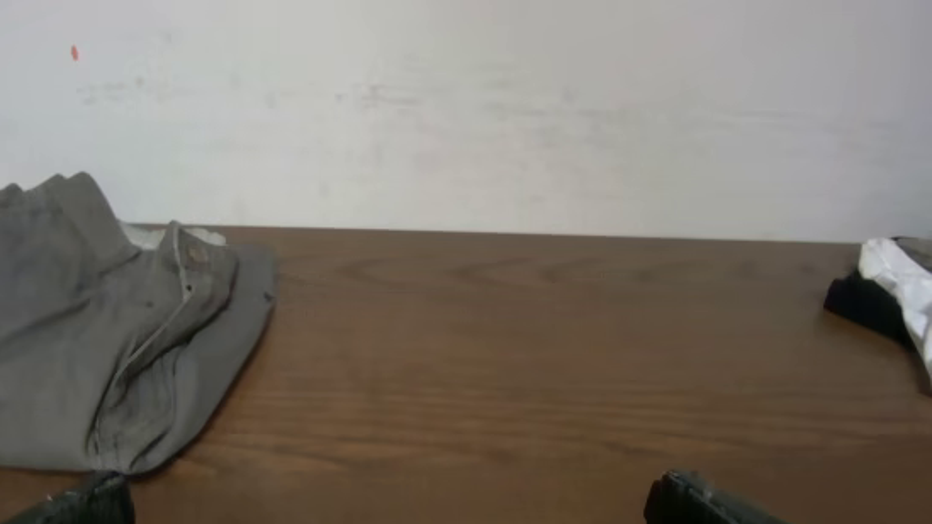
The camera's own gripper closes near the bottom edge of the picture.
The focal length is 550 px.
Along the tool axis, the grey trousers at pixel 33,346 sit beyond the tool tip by 22 cm.
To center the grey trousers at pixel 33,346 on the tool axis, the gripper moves 22 cm left and 10 cm down.
